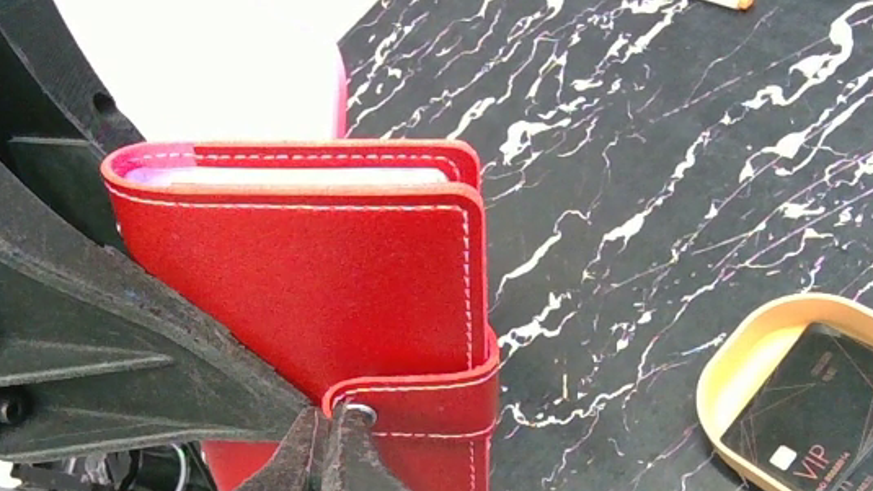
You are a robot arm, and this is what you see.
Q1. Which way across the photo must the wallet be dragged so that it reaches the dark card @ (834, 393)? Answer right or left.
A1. right

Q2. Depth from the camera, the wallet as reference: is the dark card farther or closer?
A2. farther

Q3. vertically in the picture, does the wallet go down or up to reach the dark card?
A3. down

